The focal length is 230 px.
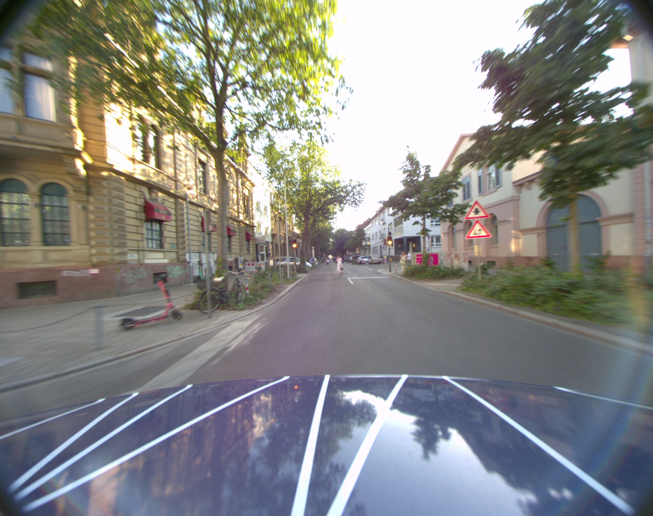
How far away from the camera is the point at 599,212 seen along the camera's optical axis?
10081mm

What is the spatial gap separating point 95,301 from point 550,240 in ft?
70.2

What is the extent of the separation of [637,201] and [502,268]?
284 inches

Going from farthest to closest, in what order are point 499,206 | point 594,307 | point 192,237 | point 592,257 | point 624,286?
point 499,206, point 192,237, point 592,257, point 624,286, point 594,307

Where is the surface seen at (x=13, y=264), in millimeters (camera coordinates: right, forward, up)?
(-10351, 7554, -132)

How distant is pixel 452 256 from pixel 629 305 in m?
11.8

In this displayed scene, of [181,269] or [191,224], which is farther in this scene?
[191,224]

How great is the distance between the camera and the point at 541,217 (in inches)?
502

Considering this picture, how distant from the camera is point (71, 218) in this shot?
27.1ft

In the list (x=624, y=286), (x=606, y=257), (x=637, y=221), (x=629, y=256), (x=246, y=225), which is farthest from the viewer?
(x=246, y=225)

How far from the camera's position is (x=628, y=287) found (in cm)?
616

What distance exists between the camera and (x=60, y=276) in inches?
316

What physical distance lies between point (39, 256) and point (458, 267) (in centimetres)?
2020

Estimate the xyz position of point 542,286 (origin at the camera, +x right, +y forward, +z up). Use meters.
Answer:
(5.76, 6.17, -0.71)

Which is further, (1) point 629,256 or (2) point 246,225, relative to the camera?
(2) point 246,225

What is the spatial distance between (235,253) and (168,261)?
8.89 meters

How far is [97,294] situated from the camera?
28.1 feet

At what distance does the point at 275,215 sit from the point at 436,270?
28.6m

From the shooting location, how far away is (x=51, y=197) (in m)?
8.06

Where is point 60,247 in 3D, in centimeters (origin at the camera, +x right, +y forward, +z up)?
(-955, 817, 48)

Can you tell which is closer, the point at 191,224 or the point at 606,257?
the point at 606,257

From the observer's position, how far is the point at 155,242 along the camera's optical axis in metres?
11.4

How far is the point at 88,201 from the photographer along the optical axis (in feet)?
27.7
